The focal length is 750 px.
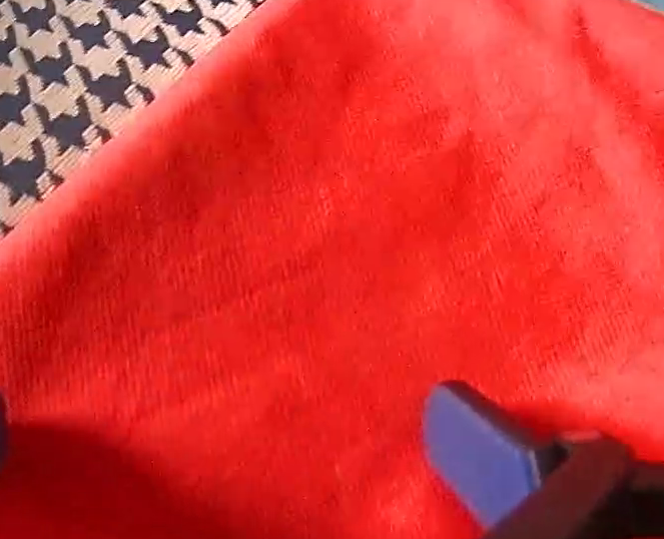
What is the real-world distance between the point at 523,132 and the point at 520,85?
0.014m

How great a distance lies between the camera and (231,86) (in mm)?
165

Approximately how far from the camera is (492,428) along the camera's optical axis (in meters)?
0.116

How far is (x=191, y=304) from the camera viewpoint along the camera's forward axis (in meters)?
0.143

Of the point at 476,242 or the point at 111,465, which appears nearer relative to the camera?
the point at 111,465

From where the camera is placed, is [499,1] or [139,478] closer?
[139,478]

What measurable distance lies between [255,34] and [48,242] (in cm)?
7.4

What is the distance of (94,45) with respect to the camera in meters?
0.239

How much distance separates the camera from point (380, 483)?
13.6 centimetres

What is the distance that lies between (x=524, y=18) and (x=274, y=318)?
0.106m

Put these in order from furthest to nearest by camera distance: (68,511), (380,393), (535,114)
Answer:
(535,114), (380,393), (68,511)

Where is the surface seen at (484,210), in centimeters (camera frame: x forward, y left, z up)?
(16.4, -3.4, 1.3)

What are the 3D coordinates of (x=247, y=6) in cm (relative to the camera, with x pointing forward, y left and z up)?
(26.0, 2.9, 9.6)

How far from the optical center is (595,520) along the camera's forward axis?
0.262 ft

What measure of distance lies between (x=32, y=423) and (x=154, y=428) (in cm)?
2.2

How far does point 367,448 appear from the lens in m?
0.140

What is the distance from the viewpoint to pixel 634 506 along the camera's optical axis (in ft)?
0.289
